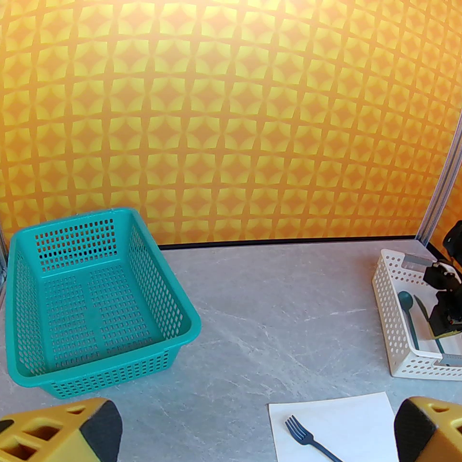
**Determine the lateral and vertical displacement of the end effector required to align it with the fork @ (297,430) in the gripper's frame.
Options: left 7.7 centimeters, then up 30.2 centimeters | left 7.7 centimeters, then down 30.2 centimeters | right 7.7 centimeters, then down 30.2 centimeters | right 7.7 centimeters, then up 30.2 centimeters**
right 7.7 centimeters, then down 30.2 centimeters

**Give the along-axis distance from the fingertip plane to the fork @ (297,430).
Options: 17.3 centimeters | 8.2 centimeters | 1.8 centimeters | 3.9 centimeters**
17.3 centimeters

